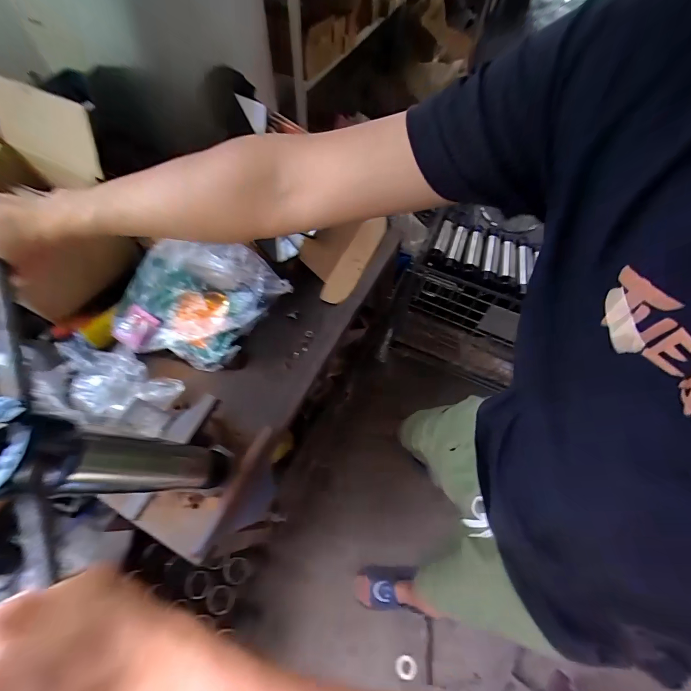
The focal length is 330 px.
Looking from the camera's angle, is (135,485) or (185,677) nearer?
(185,677)

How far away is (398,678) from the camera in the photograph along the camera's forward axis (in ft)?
3.555

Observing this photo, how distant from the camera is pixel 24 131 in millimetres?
703

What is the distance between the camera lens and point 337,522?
1.290 m

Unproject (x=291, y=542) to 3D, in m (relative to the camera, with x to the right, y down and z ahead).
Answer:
(-0.201, 0.732, 1.240)

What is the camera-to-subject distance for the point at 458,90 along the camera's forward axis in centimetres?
22.7

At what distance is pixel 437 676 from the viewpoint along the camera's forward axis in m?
1.111

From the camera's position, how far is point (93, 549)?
2.530 feet

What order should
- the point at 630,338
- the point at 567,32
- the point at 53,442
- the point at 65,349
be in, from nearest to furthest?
1. the point at 567,32
2. the point at 630,338
3. the point at 53,442
4. the point at 65,349

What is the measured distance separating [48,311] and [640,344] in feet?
3.273

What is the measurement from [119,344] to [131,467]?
1.799 ft

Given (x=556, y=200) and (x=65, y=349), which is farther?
(x=65, y=349)

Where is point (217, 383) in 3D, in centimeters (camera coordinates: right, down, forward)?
(-30.4, 9.1, 79.6)

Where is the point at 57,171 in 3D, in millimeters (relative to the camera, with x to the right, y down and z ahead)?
(-647, -391, 750)

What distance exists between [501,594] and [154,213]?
681 millimetres

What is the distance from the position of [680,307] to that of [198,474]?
527mm

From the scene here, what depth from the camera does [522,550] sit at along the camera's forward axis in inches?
17.26

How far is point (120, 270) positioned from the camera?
782 mm

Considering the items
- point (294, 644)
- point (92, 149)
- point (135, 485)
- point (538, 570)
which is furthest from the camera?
point (294, 644)

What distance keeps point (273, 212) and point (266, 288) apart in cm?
50.2

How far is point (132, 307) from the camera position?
29.76 inches

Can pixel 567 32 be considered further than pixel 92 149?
No

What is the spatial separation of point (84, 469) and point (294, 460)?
1.108 meters
